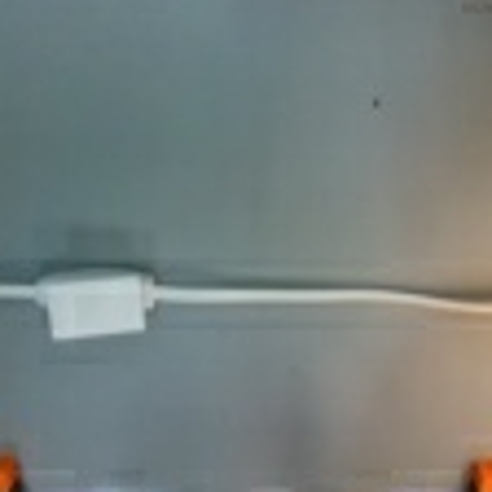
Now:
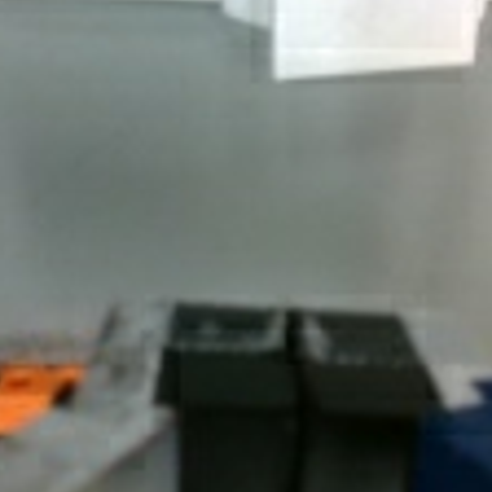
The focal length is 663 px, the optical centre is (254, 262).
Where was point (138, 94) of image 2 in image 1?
[5, 329]
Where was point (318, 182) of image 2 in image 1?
[97, 367]
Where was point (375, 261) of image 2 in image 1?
[131, 404]
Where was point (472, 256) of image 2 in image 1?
[178, 401]
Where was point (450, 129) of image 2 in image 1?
[157, 344]
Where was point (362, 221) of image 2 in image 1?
[121, 385]
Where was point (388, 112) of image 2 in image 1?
[127, 336]
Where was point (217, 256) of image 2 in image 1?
[50, 402]
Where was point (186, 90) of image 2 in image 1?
[29, 327]
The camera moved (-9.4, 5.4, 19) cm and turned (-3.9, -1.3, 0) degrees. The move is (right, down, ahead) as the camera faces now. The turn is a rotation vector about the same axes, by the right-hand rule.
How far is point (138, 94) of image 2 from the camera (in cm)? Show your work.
Same point in image 1: (5, 329)
Lens distortion: small
Corrected for the turn = (5, 329) rotated by (3.9, 1.3, 0) degrees = (23, 283)
Shift in y = 283 - 94 = 189 px
Pixels from centre = 283 - 262 = 21 px
Depth = (focal length × move down - pixels from centre × move ahead) / shift = (663 × 5.4 - 21 × 19) / 189 = (3580.2 - 399) / 189 = 3181.2 / 189 = 16.8 cm
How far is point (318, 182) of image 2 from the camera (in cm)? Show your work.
Same point in image 1: (97, 367)
Lens distortion: small
Corrected for the turn = (97, 367) rotated by (3.9, 1.3, 0) degrees = (114, 321)
Shift in x = 114 - 318 = -204 px
Pixels from centre = 114 - 254 = -140 px
Depth = (focal length × move right - pixels from centre × move ahead) / shift = (663 × (-9.4) - (-140) × 19) / (-204) = (-6232.2 - (-2660)) / (-204) = -3572.2 / (-204) = 17.5 cm
